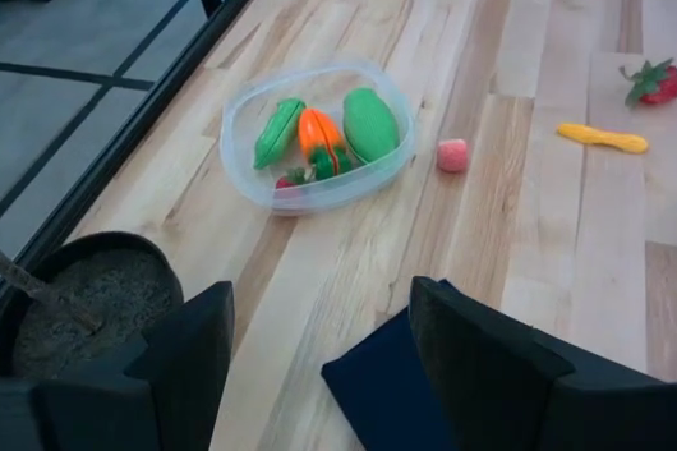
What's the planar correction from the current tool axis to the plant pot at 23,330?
Move 7.2 in left and 4.1 in down.
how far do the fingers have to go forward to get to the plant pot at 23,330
About 5.4 in along the axis.
